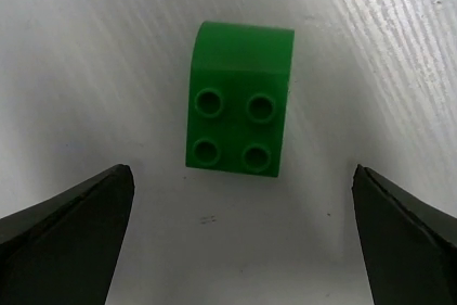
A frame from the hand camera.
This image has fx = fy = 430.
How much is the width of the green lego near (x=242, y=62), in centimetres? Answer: About 3 centimetres, judging by the image.
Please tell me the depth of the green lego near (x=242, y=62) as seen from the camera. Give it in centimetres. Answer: I'd estimate 13 centimetres.
